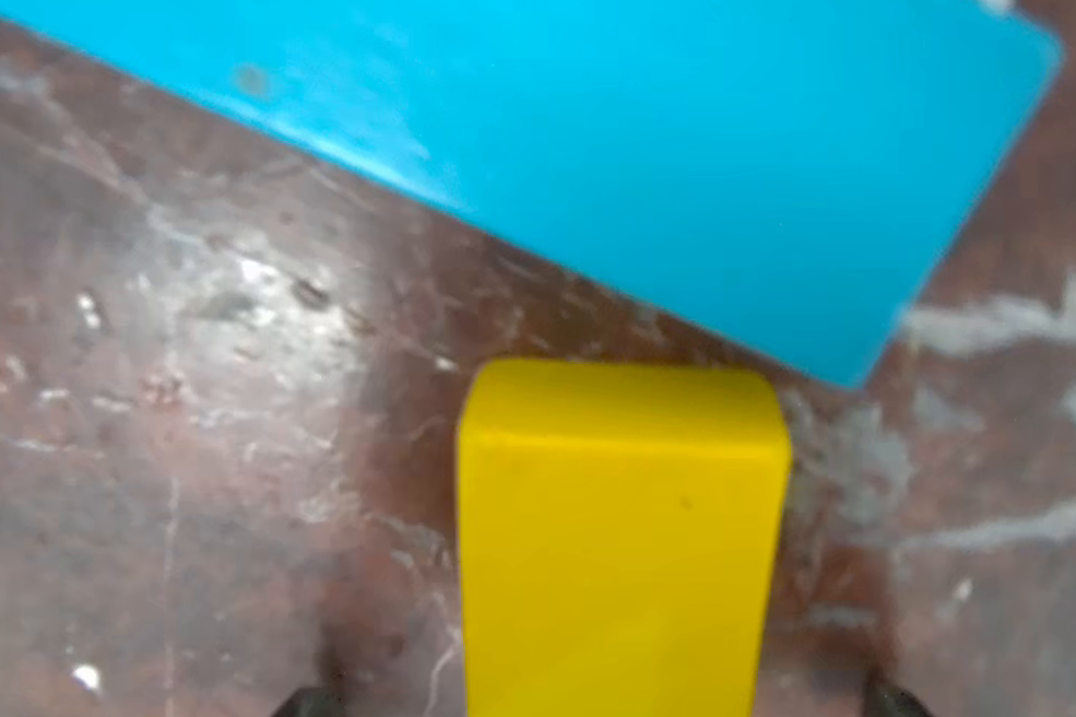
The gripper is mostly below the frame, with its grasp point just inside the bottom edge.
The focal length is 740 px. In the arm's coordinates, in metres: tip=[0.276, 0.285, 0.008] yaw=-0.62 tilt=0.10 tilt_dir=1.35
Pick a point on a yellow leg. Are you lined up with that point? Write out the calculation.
Yellow leg: pixel (619, 606)
Spot straight below the gripper: (603, 714)
Gap right in the image ≈ 0.001 m
Gap up in the image ≈ 0.029 m
Image right, in the arm's axes = (cos(yaw), sin(yaw)) = (cos(-0.62), sin(-0.62)) = (0.814, -0.581)
Image up, in the arm's axes = (-sin(yaw), cos(yaw)) = (0.581, 0.814)
Move = gap right × image right + gap up × image up = 0.001 × (0.814, -0.581) + 0.029 × (0.581, 0.814) = (0.018, 0.023) m
New position = tip + move = (0.276, 0.285) + (0.018, 0.023) = (0.294, 0.308) m
Length of the move = √(0.018² + 0.023²) = 0.029 m
Lined up (within 0.02 m)? 0.029 ≥ 0.02, so no
